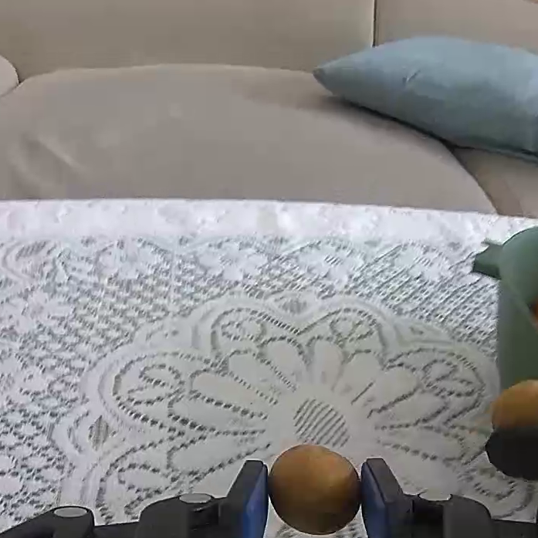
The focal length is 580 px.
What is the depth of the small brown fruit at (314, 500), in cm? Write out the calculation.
Actual size: about 2.3 cm
Endpoints: (314, 445), (314, 534)
Size in pixels = 534 - 445 = 89 px
Depth = focal length * actual size / size in pixels = 580 * 2.3 / 89 = 15.0 cm
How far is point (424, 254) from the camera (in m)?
0.467
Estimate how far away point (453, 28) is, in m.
1.131
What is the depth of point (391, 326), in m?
0.377
